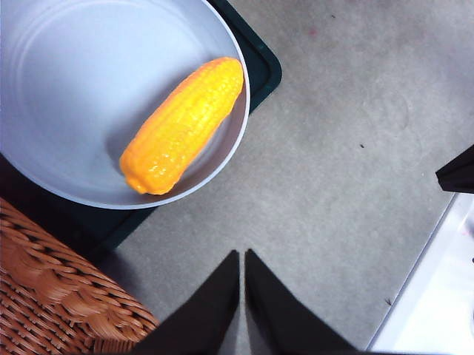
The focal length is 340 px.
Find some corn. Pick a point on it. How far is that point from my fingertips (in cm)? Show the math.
Where the fingertips would meet: at (245, 258), depth ≈ 12.3 cm
Corn: at (183, 124), depth ≈ 25.0 cm
Forward = object depth - fingertip depth = 25.0 - 12.3 = 12.7 cm
Right of the fingertips ≈ -4.5 cm
Down from the fingertips ≈ -6.9 cm
Total distance = √(forward² + right² + down²) = √(12.7² + (-4.5)² + (-6.9)²) = 15.1 cm
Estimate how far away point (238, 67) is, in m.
0.290
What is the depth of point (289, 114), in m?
0.343
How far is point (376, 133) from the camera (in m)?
0.377
